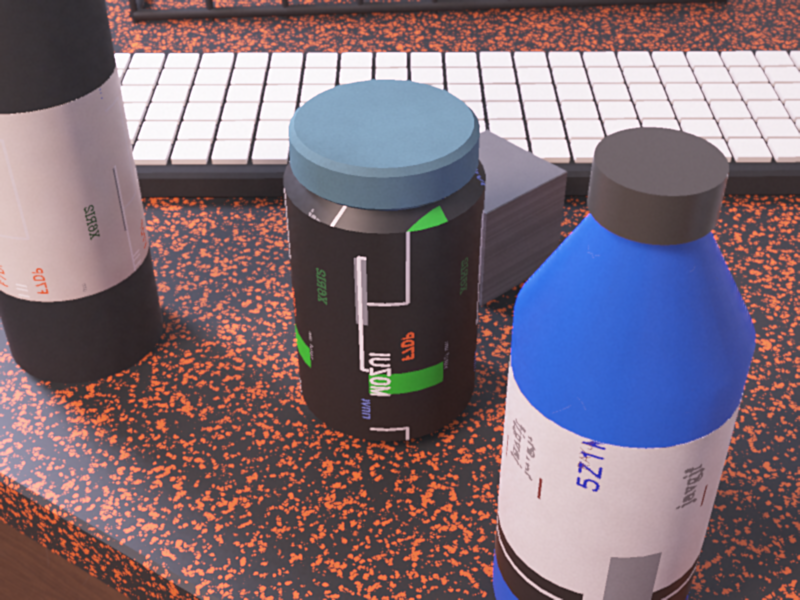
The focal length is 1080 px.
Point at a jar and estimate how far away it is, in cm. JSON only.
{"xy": [385, 255], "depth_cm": 32.8}
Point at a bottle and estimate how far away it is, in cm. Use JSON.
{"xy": [623, 383], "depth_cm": 24.8}
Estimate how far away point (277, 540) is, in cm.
35.1
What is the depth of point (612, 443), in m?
0.258
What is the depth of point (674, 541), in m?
0.284
